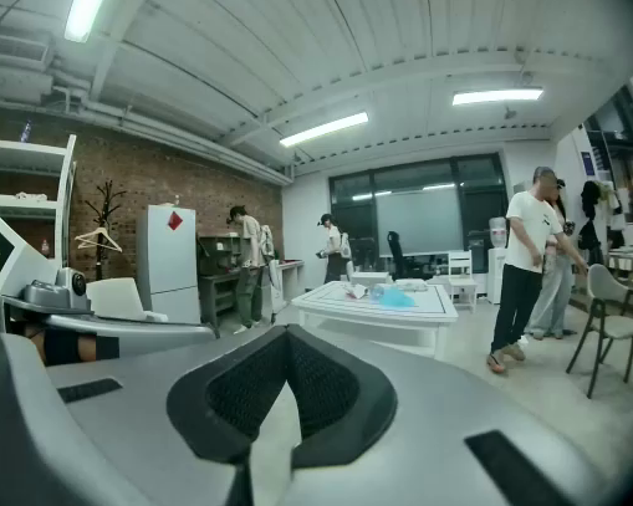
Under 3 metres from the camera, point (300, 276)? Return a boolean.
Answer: False
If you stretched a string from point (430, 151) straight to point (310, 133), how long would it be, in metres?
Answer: That's roughly 2.28 metres.
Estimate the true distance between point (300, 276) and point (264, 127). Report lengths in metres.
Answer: Somewhere around 2.79 metres.
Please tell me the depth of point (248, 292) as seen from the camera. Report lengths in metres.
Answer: Maybe 2.08 metres.
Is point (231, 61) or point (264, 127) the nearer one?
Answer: Pretty sure it's point (231, 61).
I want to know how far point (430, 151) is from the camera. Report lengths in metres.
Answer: It's 2.87 metres away.
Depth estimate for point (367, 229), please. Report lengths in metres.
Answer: 3.78 metres.
